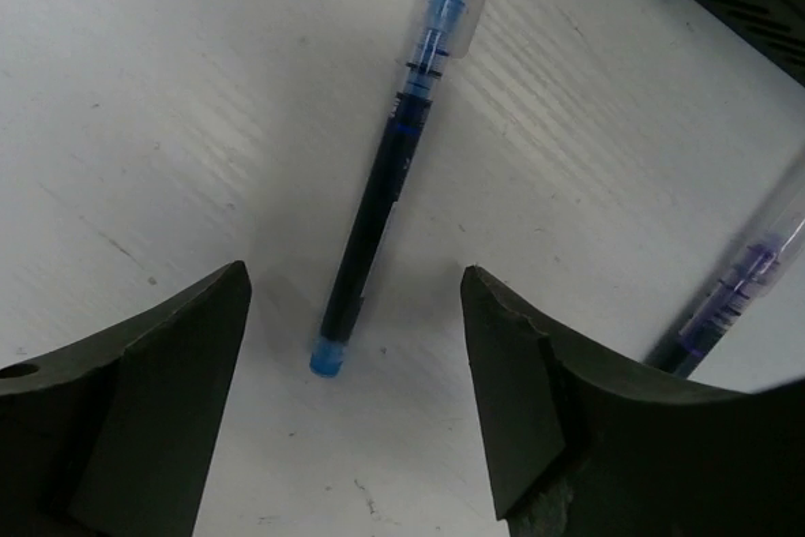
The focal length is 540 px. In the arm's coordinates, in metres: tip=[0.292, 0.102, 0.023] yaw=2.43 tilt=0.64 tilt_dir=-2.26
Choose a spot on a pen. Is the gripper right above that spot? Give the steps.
Pen: at (777, 243)
Going straight down, the gripper lands at: (354, 273)
Offset right in the picture: about 0.120 m
Offset up in the picture: about 0.011 m
Picture right, in the arm's axes = (cos(yaw), sin(yaw)) = (cos(2.43), sin(2.43)) = (-0.757, 0.653)
Picture up, in the arm's axes = (-sin(yaw), cos(yaw)) = (-0.653, -0.757)
Move = offset right * picture right + offset up * picture up = 0.120 * (-0.757, 0.653) + 0.011 * (-0.653, -0.757) = (-0.098, 0.070) m
New position = tip + move = (0.292, 0.102) + (-0.098, 0.070) = (0.194, 0.172) m
Distance to move = sqrt((-0.098)^2 + 0.070^2) = 0.120 m
Lined up (within 0.02 m)? 0.120 >= 0.02, so no
